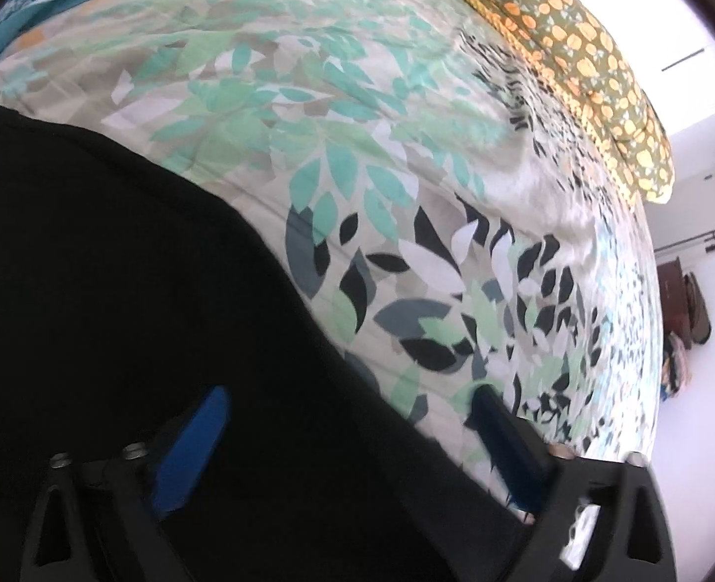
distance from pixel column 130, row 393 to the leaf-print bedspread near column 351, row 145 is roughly 198 millimetres
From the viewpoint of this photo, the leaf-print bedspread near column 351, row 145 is 194 millimetres away.
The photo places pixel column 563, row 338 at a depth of 265 millimetres.
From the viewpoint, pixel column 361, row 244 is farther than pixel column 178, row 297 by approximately 60 millimetres.
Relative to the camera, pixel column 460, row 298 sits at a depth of 211 millimetres.
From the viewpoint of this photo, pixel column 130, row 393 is 103 millimetres away.
